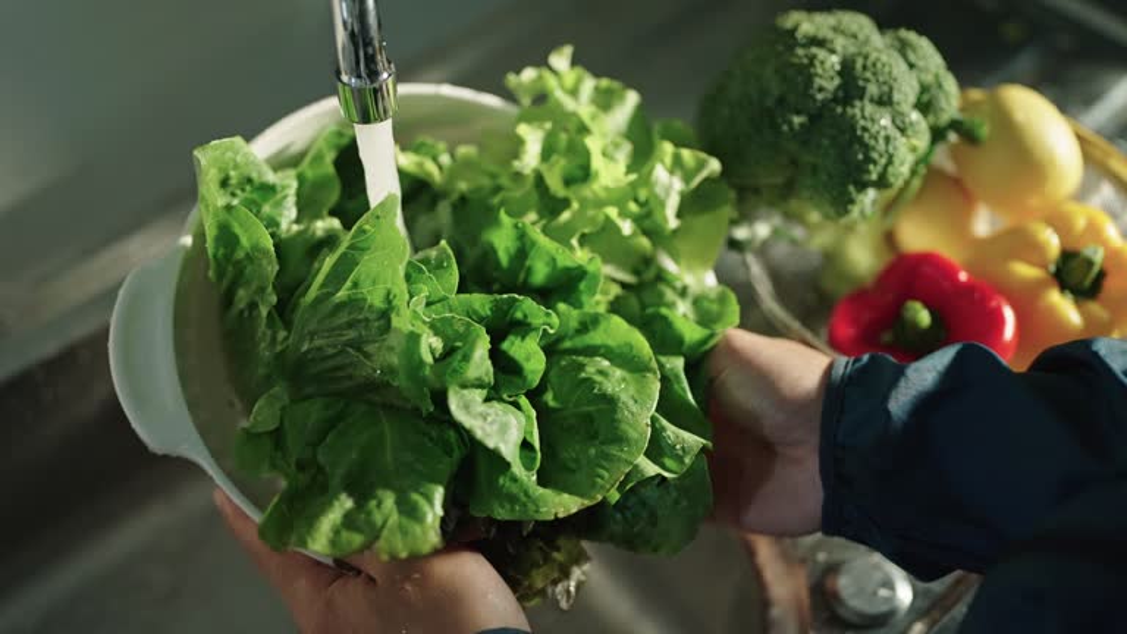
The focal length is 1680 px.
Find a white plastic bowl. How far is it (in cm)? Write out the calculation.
Location: (190, 307)
Opposite edges: (134, 430), (418, 84)
Size in the image = sqrt((418 - 134)^2 + (430 - 84)^2) = 448 px
True size ≈ 20.9 cm
Distance = focal length * true size / size in the image = 1680 * 20.9 / 448 = 78.4 cm
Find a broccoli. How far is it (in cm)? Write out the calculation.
Location: (828, 113)
Opposite edges: (702, 140), (957, 87)
Size in the image = sqrt((957 - 702)^2 + (140 - 87)^2) = 260 px
True size ≈ 13.9 cm
Distance = focal length * true size / size in the image = 1680 * 13.9 / 260 = 89.8 cm
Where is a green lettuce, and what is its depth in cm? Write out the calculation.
Location: (479, 333)
Opposite edges: (236, 369), (734, 298)
Size in the image = sqrt((734 - 236)^2 + (369 - 298)^2) = 503 px
True size ≈ 22.7 cm
Distance = focal length * true size / size in the image = 1680 * 22.7 / 503 = 75.8 cm
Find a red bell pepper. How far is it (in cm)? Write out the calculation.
Location: (922, 311)
Opposite edges: (831, 316), (1011, 308)
Size in the image = sqrt((1011 - 831)^2 + (316 - 308)^2) = 180 px
True size ≈ 10.0 cm
Distance = focal length * true size / size in the image = 1680 * 10.0 / 180 = 93.3 cm
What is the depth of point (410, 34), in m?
1.050
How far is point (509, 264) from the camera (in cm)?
79.5
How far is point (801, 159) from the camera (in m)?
0.893
